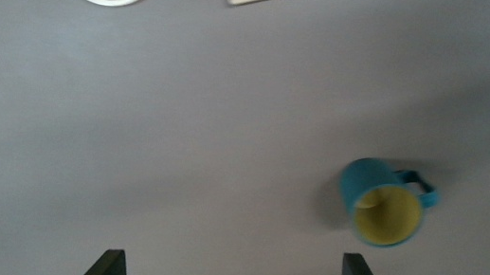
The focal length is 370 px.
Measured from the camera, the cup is 19 inches away.
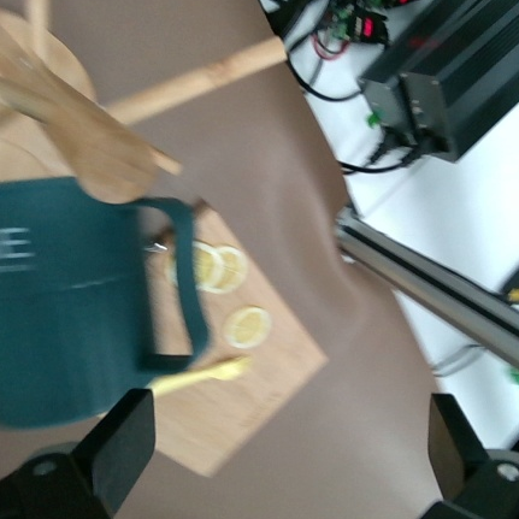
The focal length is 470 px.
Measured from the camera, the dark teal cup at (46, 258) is 6 inches away.
